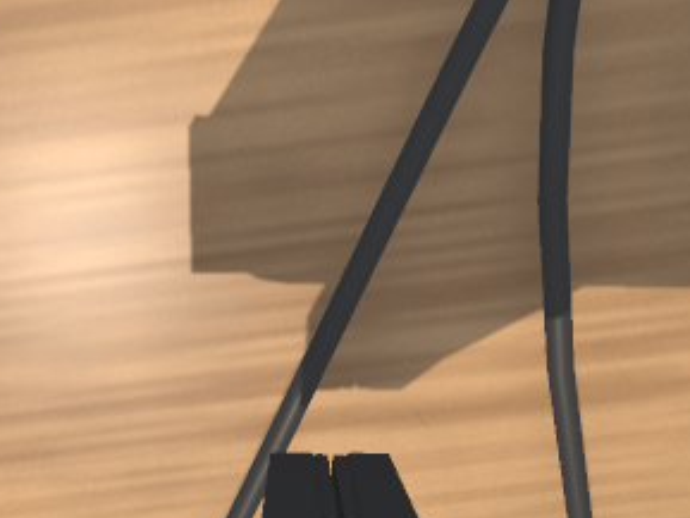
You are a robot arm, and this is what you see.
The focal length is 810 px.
[request] If I'm looking through this camera, how far away is the point at (201, 430)? Answer in a sentence.
[reply] That's 15.5 centimeters.
[request] For this image, determine the depth of the point at (302, 20). Tell me briefly.
[reply] 13.2 centimeters from the camera.
[request] Let me know the depth of the point at (242, 27). Answer in a sentence.
[reply] The depth is 13.1 centimeters.
[request] What's the camera's distance to the point at (249, 158)? Answer in a sentence.
[reply] It's about 13.8 centimeters away.
[request] Tell me the distance between the camera and the point at (51, 211). Tell me briefly.
[reply] About 13.7 centimeters.
[request] I need to know if the point at (478, 27) is closer than 20 centimeters to the camera. Yes or no?
[reply] Yes
[request] How far apart are the point at (242, 27) and the point at (51, 211) in real space, point to point? Answer in a sentence.
[reply] The distance is about 4.5 centimeters.
[request] How far does the camera sit from the point at (514, 34)? Tell me briefly.
[reply] 13.7 centimeters.
